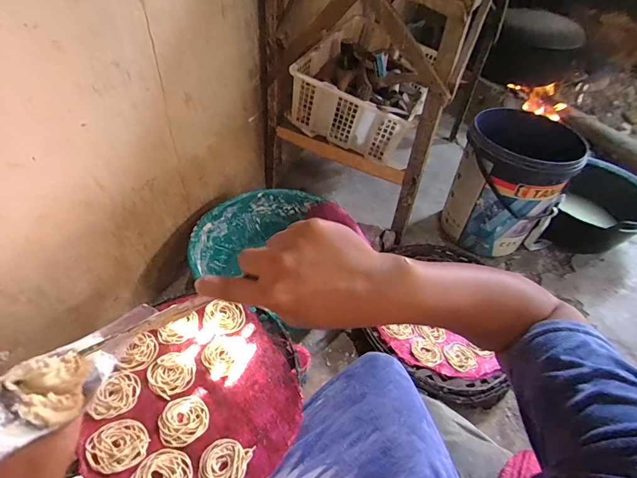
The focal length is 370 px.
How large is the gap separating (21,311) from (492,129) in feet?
4.422

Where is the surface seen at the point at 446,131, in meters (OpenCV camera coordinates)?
(0.645, -0.543, 1.846)

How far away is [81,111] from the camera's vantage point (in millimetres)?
641

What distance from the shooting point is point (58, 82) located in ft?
1.939

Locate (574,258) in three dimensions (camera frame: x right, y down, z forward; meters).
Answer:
(0.883, 0.068, 1.264)

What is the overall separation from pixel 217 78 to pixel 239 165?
0.967 feet

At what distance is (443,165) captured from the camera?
1.500 meters

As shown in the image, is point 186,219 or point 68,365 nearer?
point 68,365

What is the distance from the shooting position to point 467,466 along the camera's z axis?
681mm

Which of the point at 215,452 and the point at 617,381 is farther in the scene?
the point at 215,452

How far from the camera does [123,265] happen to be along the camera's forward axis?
86.2cm

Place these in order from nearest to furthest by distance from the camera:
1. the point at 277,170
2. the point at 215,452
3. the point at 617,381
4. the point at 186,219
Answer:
the point at 617,381 → the point at 215,452 → the point at 186,219 → the point at 277,170

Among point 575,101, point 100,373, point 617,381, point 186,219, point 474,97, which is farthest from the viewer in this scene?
point 575,101

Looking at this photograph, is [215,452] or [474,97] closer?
[215,452]

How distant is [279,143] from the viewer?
47.82 inches

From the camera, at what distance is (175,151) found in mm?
879

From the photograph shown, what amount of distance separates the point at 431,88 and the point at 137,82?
65.3cm

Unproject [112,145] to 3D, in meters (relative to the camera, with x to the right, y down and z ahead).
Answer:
(-0.405, -0.183, 0.719)

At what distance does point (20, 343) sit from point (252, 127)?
797mm

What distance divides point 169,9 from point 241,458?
821mm

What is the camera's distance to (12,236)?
1.982 feet

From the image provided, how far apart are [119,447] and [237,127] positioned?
0.848 metres

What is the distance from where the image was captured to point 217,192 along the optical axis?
1.123 meters
